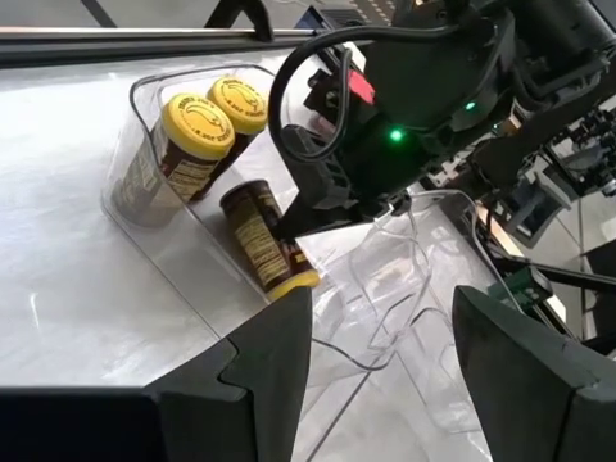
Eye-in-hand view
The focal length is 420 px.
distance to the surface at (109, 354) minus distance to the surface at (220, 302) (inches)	-2.7
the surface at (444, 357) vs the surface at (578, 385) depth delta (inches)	17.2
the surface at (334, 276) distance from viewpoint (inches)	17.8
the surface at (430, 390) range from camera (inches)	17.6
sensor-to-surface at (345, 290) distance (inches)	17.8
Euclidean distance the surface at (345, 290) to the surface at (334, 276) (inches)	0.8
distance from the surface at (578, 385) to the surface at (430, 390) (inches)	17.0
